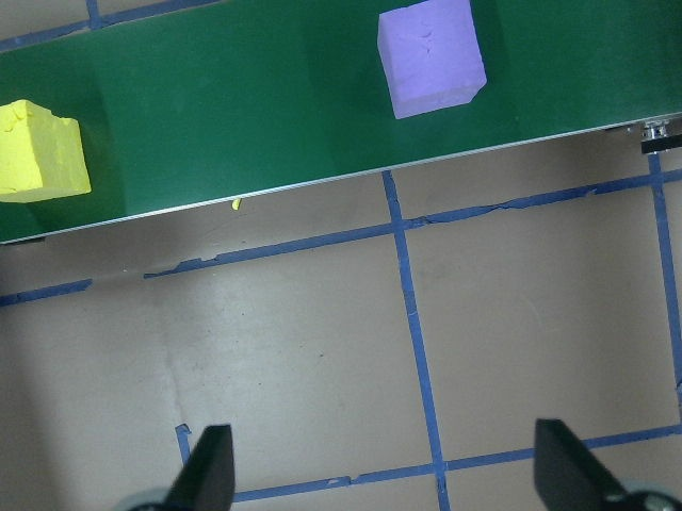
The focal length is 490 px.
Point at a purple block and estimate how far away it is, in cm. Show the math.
Location: (432, 59)
Endpoints: (383, 66), (477, 44)
Apparent size = √((477 - 383)² + (66 - 44)²) = 97 px
Real size ≈ 6.6 cm
Depth = focal length · real size / apparent size = 490 · 6.6 / 97 = 33.3 cm
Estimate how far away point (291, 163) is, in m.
0.396
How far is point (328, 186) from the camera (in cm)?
46.8
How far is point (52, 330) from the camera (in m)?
0.494
